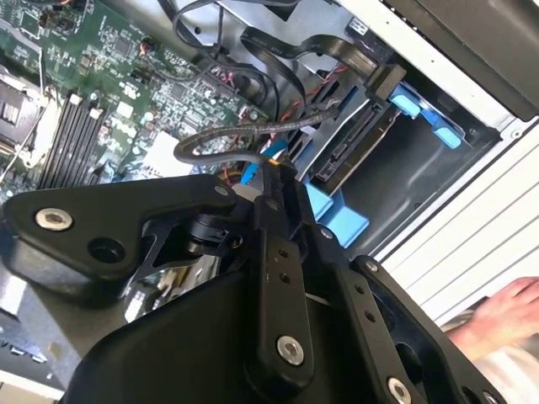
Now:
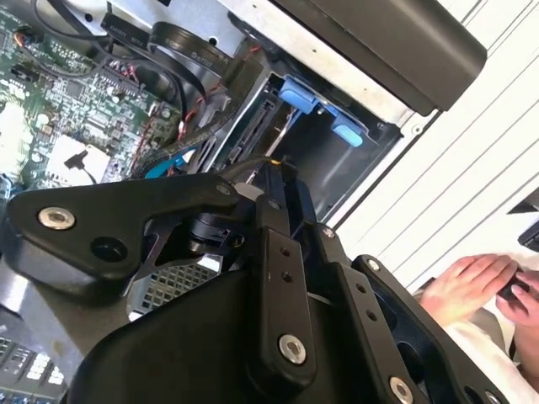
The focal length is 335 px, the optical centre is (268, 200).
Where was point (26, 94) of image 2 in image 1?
[137, 95]
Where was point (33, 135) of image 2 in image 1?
[136, 131]
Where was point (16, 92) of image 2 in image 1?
[129, 92]
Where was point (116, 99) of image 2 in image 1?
[213, 101]
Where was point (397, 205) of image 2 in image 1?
[462, 216]
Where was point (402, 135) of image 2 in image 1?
[501, 139]
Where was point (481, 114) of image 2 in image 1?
out of view
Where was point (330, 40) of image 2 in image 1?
[448, 53]
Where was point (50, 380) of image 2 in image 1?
hidden
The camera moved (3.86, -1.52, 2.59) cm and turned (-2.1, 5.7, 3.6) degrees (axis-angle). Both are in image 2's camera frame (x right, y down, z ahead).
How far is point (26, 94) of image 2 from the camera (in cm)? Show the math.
In image 1: (137, 95)
Lens distortion: small
Corrected for the turn = (137, 95) rotated by (2.1, -5.7, -3.6) degrees = (88, 86)
Shift in x = 88 - 26 = 62 px
Pixels from centre = 88 - 268 = -180 px
Depth = (focal length * move right - pixels from centre * move ahead) / shift = (335 * 3.86 - (-180) * 2.59) / 62 = (1293.1 - (-466.2)) / 62 = 1759.3 / 62 = 28.4 cm
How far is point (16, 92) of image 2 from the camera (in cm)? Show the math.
In image 1: (129, 92)
Lens distortion: small
Corrected for the turn = (129, 92) rotated by (2.1, -5.7, -3.6) degrees = (79, 83)
Shift in x = 79 - 16 = 63 px
Pixels from centre = 79 - 268 = -189 px
Depth = (focal length * move right - pixels from centre * move ahead) / shift = (335 * 3.86 - (-189) * 2.59) / 63 = (1293.1 - (-489.51)) / 63 = 1782.61 / 63 = 28.3 cm
